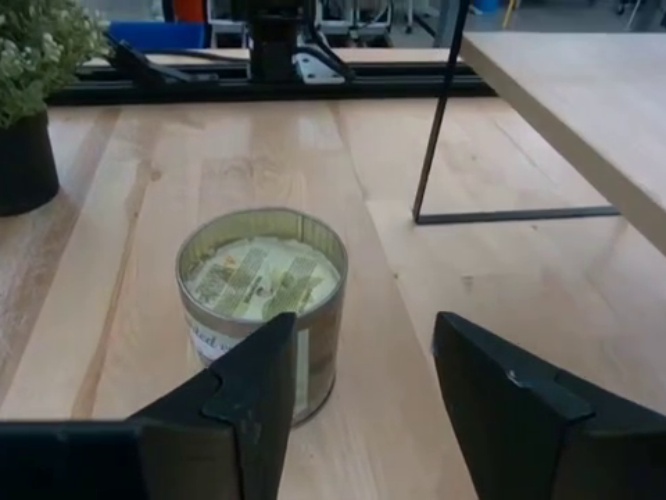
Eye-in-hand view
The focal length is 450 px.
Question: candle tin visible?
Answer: yes

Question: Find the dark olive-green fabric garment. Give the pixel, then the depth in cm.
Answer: no dark olive-green fabric garment in view

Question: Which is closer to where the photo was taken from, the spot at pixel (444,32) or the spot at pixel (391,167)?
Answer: the spot at pixel (391,167)

